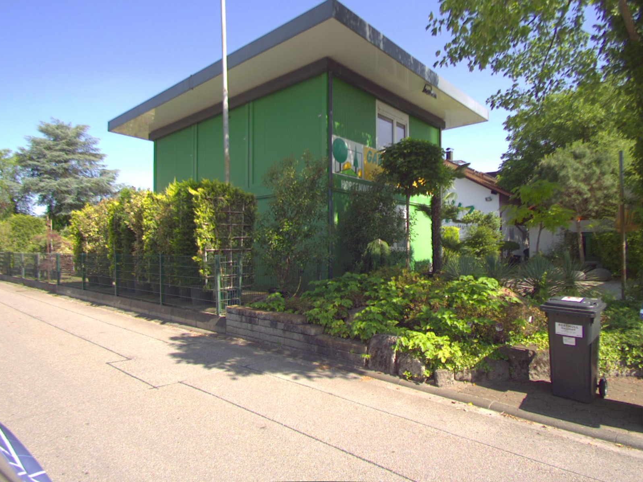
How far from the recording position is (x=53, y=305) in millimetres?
11186

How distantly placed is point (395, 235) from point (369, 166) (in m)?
2.54

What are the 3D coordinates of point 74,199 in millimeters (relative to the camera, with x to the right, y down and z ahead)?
(-30057, -4949, 49041)

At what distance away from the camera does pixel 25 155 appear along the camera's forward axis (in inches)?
1937

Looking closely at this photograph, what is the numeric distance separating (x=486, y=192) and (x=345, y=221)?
22026 mm

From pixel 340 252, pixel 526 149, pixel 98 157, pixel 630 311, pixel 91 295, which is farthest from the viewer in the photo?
pixel 98 157

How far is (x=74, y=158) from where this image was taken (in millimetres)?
50252

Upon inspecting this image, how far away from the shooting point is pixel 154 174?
15507 mm

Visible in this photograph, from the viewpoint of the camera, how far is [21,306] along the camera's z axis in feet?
35.6

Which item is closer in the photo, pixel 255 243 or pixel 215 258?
pixel 215 258

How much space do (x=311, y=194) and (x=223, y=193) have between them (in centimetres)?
174

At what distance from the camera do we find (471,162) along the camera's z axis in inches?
410

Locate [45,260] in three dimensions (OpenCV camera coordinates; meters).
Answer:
(-10.14, 0.70, 14.77)

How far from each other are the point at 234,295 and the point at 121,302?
4185 mm

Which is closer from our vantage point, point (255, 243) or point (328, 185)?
point (328, 185)

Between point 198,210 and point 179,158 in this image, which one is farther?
point 179,158

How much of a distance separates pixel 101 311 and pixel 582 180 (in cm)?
1799

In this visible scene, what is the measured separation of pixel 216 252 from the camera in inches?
306

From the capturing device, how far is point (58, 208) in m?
52.8

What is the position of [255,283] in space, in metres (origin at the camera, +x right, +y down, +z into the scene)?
(-1.38, 0.87, 8.44)

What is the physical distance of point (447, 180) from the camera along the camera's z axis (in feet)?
31.5

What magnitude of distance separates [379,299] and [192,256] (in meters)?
4.33

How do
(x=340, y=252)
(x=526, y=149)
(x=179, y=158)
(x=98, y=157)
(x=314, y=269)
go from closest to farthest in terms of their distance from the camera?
1. (x=314, y=269)
2. (x=340, y=252)
3. (x=179, y=158)
4. (x=526, y=149)
5. (x=98, y=157)
